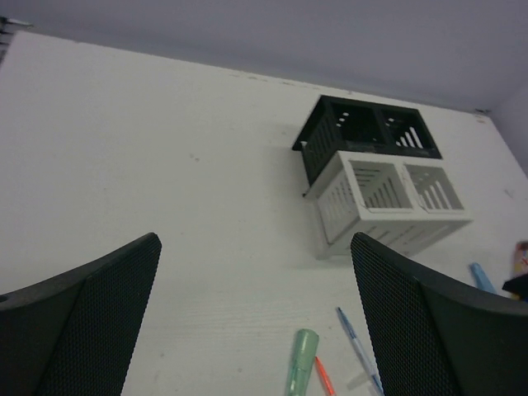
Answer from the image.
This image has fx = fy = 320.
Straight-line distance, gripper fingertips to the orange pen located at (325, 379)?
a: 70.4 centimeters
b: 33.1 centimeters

b

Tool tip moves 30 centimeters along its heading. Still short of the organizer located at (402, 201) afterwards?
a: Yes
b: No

b

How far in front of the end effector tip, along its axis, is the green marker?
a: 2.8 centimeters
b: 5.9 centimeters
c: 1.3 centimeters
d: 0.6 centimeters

b

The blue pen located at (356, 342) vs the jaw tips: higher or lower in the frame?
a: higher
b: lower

b

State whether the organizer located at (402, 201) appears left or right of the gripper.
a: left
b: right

b

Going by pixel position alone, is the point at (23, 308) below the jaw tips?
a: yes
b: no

a

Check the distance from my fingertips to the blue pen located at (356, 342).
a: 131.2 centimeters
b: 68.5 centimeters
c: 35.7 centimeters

c

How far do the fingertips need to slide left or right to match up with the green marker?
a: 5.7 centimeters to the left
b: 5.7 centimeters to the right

b

